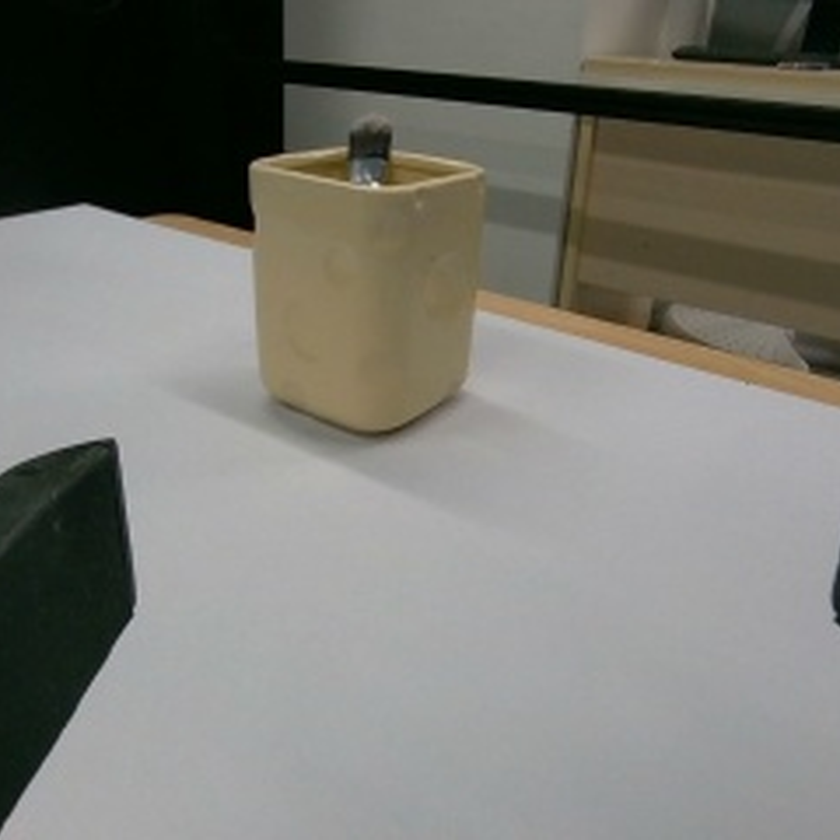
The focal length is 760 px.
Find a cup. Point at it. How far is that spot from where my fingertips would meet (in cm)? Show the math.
Where the fingertips would meet: at (475, 464), depth ≈ 11.2 cm
Cup: at (369, 288), depth ≈ 29.7 cm
Forward = object depth − fingertip depth = 29.7 − 11.2 = 18.5 cm
Right of the fingertips ≈ -2.7 cm
Down from the fingertips ≈ -5.8 cm
Straight-line distance = √(forward² + right² + down²) = √(18.5² + (-2.7)² + (-5.8)²) = 19.6 cm
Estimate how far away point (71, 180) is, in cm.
137.2
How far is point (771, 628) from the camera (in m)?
0.24
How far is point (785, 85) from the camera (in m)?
1.18
